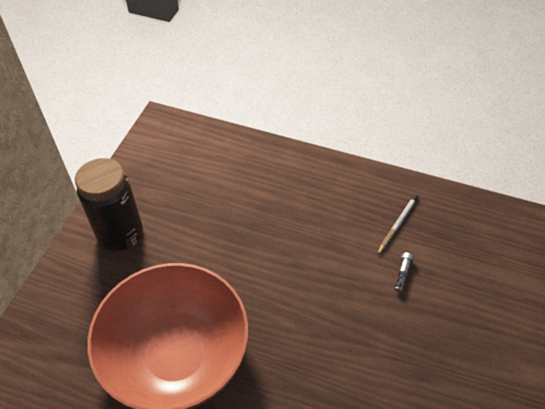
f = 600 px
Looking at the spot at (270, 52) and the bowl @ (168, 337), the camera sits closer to the bowl @ (168, 337).
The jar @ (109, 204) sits 69.4 centimeters from the camera.
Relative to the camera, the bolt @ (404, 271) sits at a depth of 74.4 centimeters.
